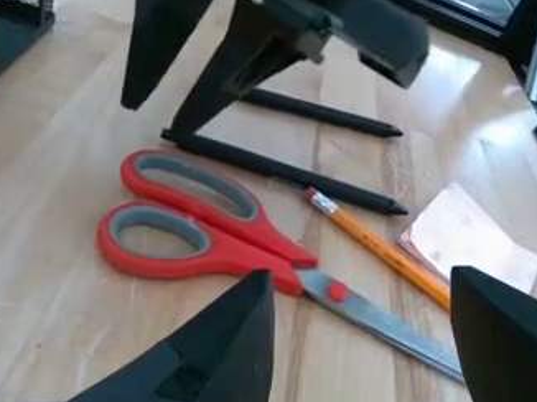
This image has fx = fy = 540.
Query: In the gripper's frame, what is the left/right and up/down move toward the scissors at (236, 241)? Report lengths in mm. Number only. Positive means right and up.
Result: [-43, -47]
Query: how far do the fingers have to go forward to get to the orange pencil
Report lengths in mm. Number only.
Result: 138
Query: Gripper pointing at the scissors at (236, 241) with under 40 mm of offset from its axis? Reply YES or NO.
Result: NO
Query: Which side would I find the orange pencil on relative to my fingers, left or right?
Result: right
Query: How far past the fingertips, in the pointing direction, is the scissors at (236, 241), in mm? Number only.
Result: 120
